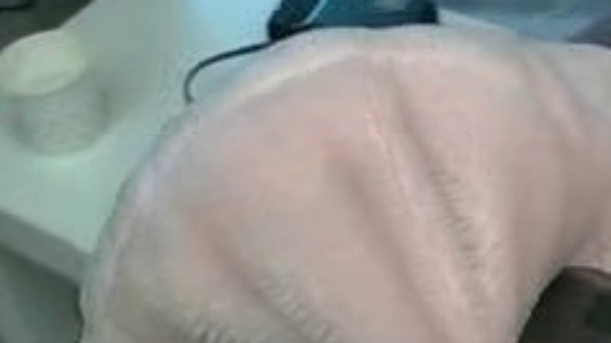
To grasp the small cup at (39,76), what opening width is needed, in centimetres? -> 6.3 cm
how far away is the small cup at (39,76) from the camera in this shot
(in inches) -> 27.7 in
